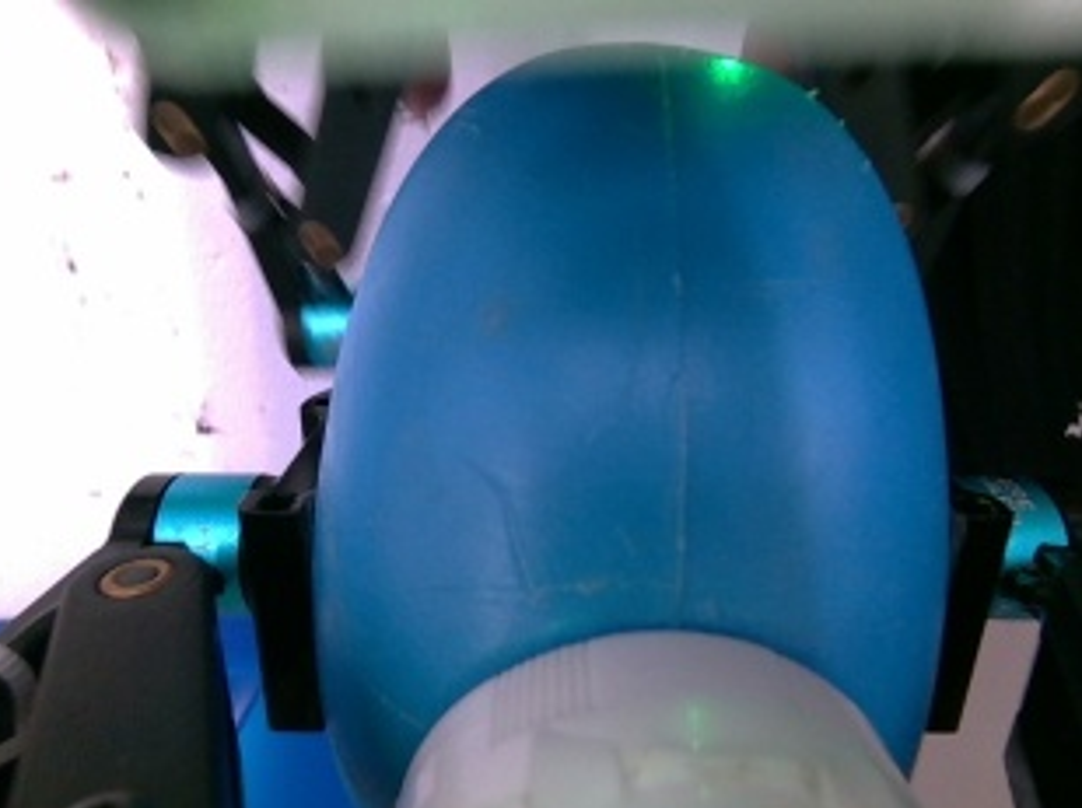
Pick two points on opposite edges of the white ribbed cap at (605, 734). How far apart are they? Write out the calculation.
Actual size ~ 3.5 cm
Opposite edges: (428, 734), (877, 734)
Size in the image = 877 - 428 = 449 px
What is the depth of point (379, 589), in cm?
7.0
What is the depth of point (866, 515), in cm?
6.7
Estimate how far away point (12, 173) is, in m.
0.268
